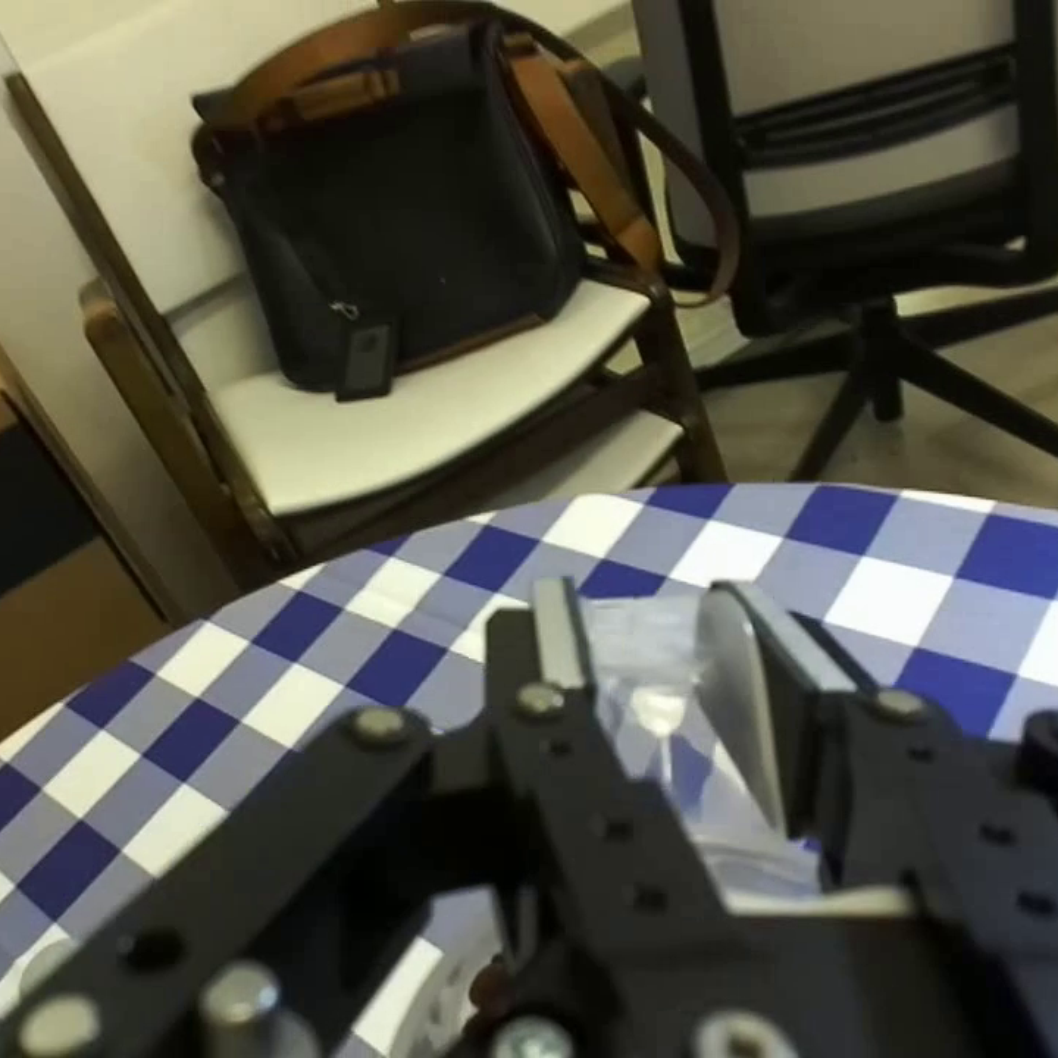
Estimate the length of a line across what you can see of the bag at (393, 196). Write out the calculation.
Actual span ≈ 50.2 cm
Edge pixels: (240, 241), (654, 120)
Span in the image = √((654 − 240)² + (241 − 120)²) = 431 px
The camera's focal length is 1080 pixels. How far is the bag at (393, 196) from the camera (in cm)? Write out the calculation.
Distance from the camera = focal length × actual span / span in the image = 1080 × 50.2 / 431 = 125.8 cm
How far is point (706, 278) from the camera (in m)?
1.34
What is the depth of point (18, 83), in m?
1.26
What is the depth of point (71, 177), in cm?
131.0
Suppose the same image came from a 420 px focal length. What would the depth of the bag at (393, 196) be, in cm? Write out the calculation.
Distance from the camera = focal length × actual span / span in the image = 420 × 50.2 / 431 = 48.9 cm
